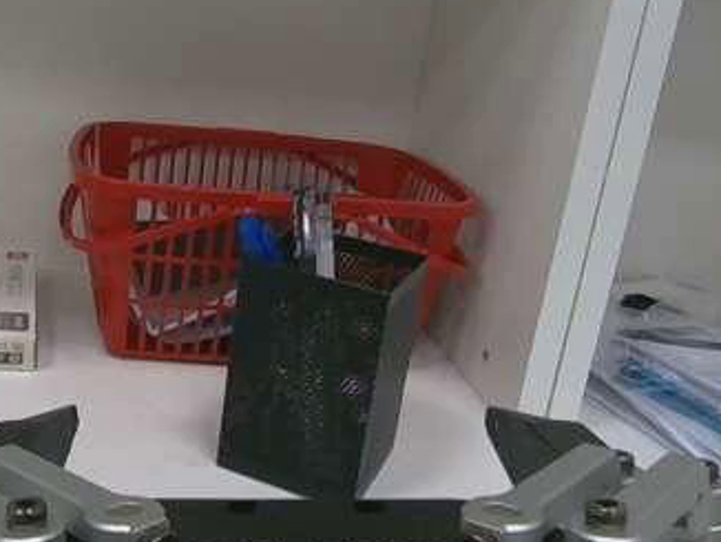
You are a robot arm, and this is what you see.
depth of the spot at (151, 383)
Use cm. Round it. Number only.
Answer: 49
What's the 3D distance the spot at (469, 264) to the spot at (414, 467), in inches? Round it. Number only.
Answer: 6
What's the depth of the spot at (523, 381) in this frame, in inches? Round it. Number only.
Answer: 20
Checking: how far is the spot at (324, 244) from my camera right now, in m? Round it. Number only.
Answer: 0.44
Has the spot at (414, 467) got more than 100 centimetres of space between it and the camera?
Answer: no
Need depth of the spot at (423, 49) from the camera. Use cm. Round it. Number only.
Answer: 66
